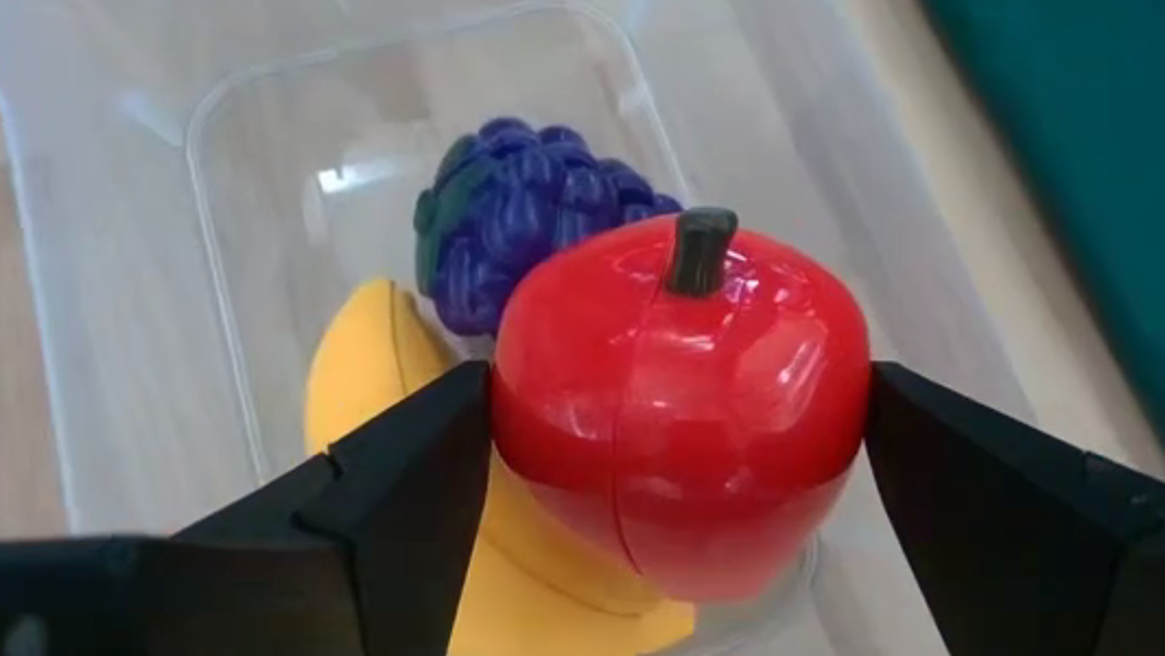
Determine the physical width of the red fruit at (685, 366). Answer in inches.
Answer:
2.1
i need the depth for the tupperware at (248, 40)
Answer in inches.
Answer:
7.4
